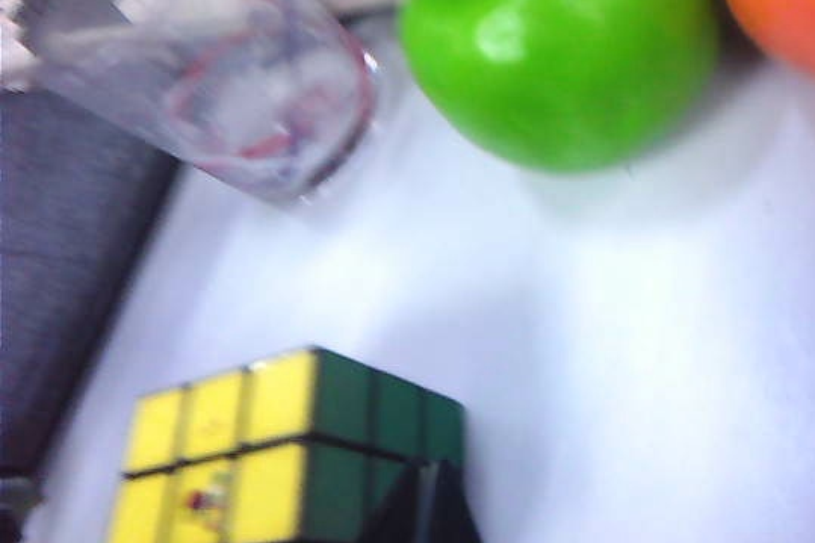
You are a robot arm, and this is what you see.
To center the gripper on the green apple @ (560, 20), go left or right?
right
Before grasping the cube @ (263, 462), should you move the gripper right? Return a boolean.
false
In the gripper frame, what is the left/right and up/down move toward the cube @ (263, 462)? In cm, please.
left by 3.7 cm and down by 3.5 cm
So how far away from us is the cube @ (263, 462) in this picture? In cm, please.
13.8 cm
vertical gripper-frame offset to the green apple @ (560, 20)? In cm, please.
up by 3.8 cm
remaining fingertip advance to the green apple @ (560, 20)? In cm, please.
8.4 cm
